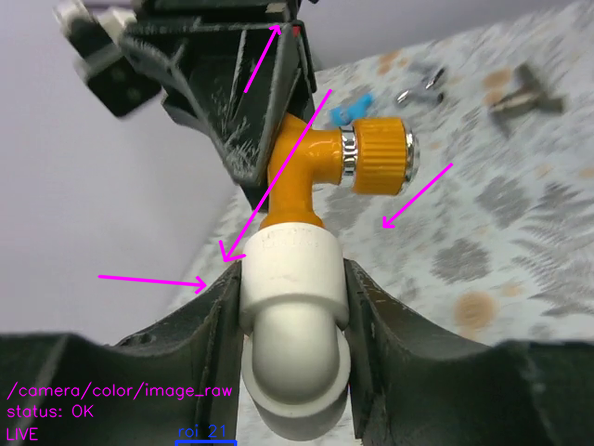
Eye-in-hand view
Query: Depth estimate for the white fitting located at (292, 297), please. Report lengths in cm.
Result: 10.9 centimeters.
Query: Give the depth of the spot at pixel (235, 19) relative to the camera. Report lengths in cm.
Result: 19.3 centimeters.
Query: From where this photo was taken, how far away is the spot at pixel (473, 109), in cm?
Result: 52.4 centimeters.
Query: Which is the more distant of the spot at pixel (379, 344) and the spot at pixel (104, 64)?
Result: The spot at pixel (104, 64).
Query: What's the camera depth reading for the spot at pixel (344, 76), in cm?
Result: 79.3 centimeters.
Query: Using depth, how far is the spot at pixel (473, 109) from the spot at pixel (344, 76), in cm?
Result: 34.8 centimeters.
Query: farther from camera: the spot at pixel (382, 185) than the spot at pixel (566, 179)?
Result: No.
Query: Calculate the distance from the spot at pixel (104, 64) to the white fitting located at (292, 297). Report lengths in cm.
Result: 21.9 centimeters.
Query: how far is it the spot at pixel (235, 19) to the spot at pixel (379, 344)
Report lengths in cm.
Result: 18.2 centimeters.
